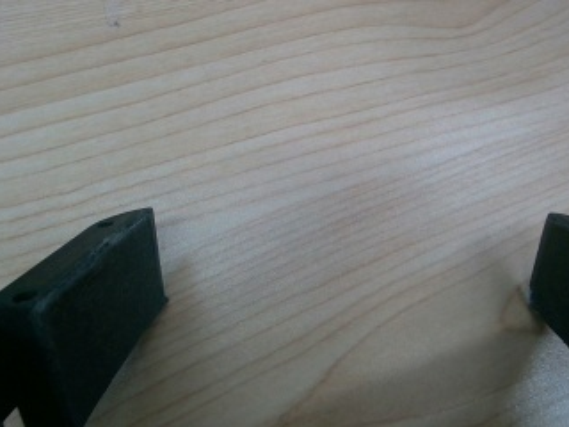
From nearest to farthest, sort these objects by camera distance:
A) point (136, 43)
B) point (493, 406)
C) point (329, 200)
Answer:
point (493, 406) < point (329, 200) < point (136, 43)

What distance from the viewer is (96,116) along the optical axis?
4.86 inches

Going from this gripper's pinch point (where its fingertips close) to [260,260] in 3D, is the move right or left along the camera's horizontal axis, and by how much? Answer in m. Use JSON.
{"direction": "left", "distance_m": 0.023}

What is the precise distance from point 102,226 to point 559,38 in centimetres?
15.7

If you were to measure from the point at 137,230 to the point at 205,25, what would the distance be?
9.2 centimetres

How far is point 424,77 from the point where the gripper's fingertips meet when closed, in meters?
0.061

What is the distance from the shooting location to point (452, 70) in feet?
0.412

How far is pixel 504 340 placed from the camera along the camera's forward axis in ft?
0.297

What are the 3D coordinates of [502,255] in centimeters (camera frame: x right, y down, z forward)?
(5.8, 1.1, 9.9)

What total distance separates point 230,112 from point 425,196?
6.4cm

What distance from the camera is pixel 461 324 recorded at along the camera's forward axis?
0.304ft

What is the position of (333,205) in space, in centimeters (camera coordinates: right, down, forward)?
(1.4, -0.2, 10.7)

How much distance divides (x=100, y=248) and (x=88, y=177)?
5.4 centimetres

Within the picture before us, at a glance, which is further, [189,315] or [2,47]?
[2,47]

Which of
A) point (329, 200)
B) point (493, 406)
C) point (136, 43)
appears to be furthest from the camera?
point (136, 43)

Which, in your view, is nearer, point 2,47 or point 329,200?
point 329,200

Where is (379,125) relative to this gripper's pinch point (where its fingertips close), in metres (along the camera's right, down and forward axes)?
(0.012, -0.035, 0.005)

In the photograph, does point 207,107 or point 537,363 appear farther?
point 207,107

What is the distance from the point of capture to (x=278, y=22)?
0.138 m

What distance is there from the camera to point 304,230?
10.5 cm

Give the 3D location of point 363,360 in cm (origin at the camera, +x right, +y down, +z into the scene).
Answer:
(1.9, 3.5, 9.1)

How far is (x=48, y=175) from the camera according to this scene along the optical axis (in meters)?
0.115

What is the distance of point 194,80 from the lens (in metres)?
0.128

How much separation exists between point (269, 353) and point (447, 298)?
0.153ft

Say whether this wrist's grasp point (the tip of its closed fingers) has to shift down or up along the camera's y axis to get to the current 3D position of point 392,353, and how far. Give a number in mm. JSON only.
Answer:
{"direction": "down", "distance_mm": 26}

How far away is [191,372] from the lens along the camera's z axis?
9.2 centimetres
